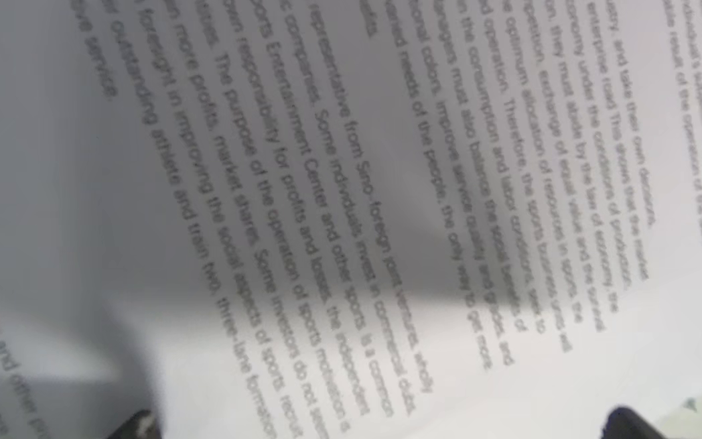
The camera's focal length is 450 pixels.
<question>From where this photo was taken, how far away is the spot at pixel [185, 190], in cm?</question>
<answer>9.9 cm</answer>
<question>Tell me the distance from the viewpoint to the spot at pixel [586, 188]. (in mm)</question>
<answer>115 mm</answer>
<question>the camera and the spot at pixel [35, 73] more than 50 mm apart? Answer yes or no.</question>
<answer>Yes</answer>
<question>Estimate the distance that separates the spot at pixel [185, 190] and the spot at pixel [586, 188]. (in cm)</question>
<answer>9.9 cm</answer>
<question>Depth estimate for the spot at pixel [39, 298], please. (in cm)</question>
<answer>9.9 cm</answer>
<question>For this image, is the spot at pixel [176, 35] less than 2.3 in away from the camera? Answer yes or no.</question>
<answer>No</answer>
